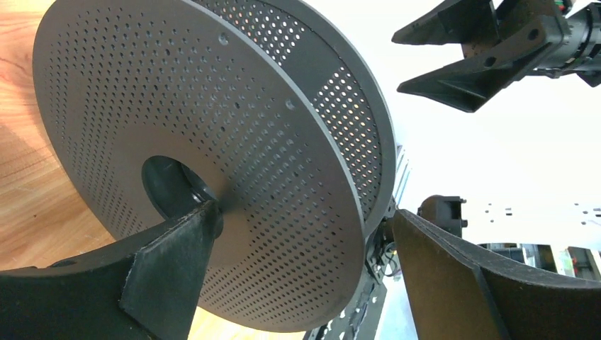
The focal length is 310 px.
Counting the perforated disc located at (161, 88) and the dark grey perforated spool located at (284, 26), how many lie further right in the image than the dark grey perforated spool: none or one? none
Which side of the photo, top or bottom, should a crop start from so that the perforated disc disappears before the dark grey perforated spool? bottom
To widen the gap between the dark grey perforated spool and the perforated disc by moving only the perforated disc, should it be shoved right or left in the image? left
In pixel coordinates with the origin at the top-left and y increasing downward, which has the smaller y value: the perforated disc or the dark grey perforated spool? the dark grey perforated spool
